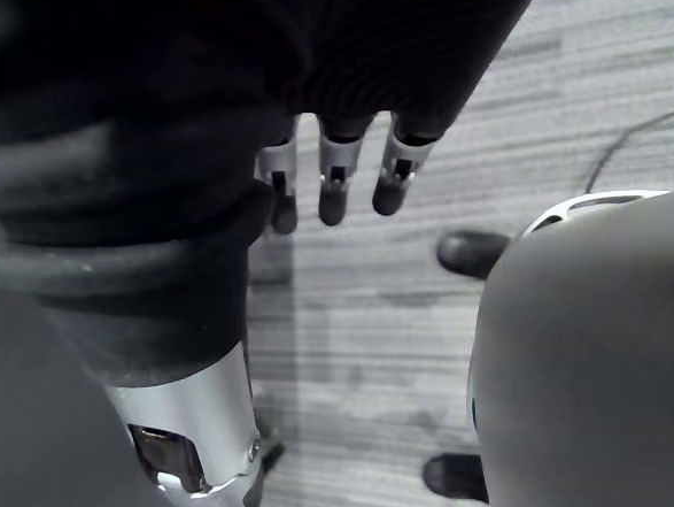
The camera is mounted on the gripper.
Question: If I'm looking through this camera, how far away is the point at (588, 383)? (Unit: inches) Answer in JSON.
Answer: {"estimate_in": 4.8}

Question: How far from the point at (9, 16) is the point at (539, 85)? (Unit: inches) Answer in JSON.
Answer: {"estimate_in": 25.2}

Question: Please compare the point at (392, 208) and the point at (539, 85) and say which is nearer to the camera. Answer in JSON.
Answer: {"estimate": "point at (392, 208)"}

